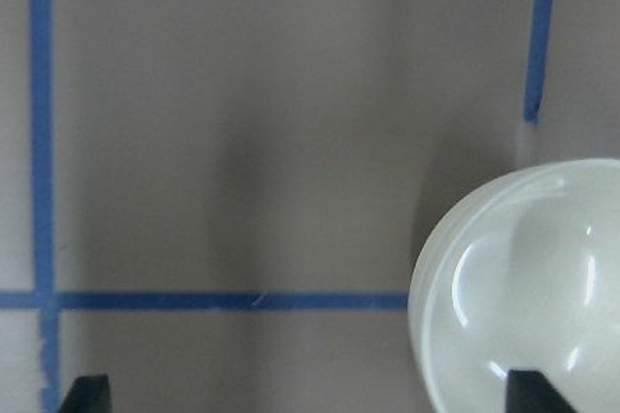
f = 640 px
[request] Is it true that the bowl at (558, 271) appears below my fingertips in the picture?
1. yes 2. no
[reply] 2
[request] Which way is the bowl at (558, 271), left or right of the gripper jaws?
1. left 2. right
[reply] 2
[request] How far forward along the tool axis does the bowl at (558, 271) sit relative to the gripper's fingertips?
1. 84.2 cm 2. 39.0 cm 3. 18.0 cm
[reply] 3
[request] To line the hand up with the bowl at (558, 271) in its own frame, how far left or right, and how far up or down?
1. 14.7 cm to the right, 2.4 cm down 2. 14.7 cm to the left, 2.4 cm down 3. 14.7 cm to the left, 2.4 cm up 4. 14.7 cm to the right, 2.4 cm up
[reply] 1
